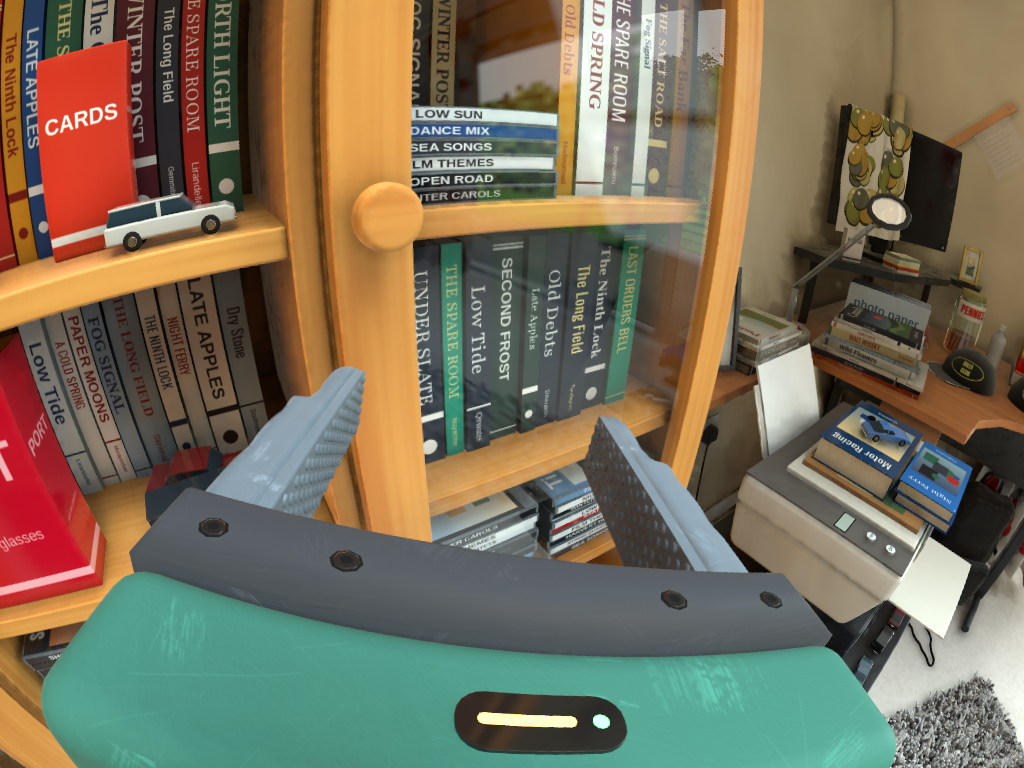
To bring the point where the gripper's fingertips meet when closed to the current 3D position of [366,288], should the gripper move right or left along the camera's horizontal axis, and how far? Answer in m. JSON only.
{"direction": "left", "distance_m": 0.061}

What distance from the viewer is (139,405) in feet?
1.081

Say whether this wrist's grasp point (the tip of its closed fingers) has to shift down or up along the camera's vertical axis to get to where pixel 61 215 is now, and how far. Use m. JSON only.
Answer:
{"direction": "up", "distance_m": 0.113}

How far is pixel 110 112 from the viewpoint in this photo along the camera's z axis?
0.183 m

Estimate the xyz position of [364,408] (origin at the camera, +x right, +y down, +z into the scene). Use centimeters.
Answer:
(-8.3, 1.4, 26.8)

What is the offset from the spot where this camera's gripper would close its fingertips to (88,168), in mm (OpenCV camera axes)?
(-231, -139, 4)

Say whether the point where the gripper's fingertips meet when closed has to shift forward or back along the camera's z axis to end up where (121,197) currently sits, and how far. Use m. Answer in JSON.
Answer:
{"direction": "forward", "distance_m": 0.024}

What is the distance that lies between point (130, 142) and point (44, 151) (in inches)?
2.25

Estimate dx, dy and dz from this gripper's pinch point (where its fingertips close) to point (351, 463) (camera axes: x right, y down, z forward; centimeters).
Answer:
(-9.0, 3.6, 11.7)

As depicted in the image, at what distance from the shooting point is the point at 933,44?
0.961 meters

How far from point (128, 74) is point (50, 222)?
3.84 inches

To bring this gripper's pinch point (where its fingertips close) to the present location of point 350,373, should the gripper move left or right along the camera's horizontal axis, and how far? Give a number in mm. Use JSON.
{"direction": "left", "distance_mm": 44}

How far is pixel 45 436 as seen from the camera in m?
0.216

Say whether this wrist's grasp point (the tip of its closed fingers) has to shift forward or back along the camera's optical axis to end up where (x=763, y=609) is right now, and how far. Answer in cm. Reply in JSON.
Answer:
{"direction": "back", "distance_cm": 11.4}

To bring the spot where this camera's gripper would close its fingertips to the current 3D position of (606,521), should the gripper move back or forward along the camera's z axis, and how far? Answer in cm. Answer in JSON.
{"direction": "back", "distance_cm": 2.8}

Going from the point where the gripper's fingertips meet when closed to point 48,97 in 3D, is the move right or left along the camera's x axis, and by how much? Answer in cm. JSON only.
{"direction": "left", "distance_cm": 25.0}

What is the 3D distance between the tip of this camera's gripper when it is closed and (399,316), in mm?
100

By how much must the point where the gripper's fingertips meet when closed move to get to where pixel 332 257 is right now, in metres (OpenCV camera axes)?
(-0.075, -0.077, 0.040)

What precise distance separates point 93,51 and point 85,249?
0.119m

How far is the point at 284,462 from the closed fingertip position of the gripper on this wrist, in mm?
92
